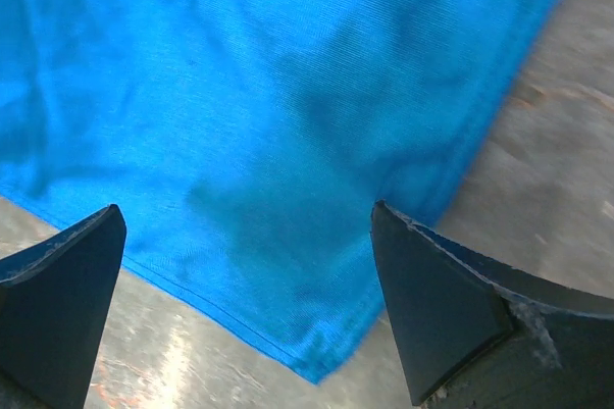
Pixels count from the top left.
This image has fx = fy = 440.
Q: lateral delta fingertips to the bright blue wrinkly cloth napkin at pixel (x=234, y=74)
Give it in cm.
A: 0.5 centimeters to the left
Q: From the tips of the fingers, how far forward along the approach axis is the bright blue wrinkly cloth napkin at pixel (x=234, y=74) in cm?
A: 4.9 centimeters
